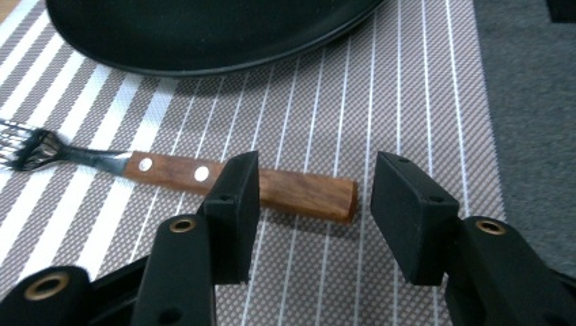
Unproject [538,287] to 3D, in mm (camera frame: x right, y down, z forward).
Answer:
(43, 21, 50)

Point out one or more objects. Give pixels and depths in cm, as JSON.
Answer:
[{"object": "striped mat", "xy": [408, 102], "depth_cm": 13.6}, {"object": "fork", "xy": [204, 174], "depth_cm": 12.0}, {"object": "plate", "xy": [204, 34], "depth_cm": 16.2}]

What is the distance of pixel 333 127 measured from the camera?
0.135 meters

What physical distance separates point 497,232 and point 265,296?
2.99 inches

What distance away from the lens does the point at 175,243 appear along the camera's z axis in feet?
0.200

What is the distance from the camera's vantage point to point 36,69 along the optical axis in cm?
17.9

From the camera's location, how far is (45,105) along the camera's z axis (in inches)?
6.47

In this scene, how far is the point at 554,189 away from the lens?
2.347ft

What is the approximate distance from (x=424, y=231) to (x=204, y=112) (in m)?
0.116

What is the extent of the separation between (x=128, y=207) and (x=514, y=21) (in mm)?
1267

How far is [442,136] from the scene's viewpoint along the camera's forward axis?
0.126 m

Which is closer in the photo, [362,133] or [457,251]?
[457,251]

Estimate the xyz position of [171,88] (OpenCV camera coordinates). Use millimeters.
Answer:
(-62, -40, 158)

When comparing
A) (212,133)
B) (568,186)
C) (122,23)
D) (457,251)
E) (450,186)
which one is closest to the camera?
(457,251)

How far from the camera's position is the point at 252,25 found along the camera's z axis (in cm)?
16.1

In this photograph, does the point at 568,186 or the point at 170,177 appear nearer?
the point at 170,177

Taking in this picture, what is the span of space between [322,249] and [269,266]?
21mm

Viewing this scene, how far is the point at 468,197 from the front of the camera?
4.45 inches
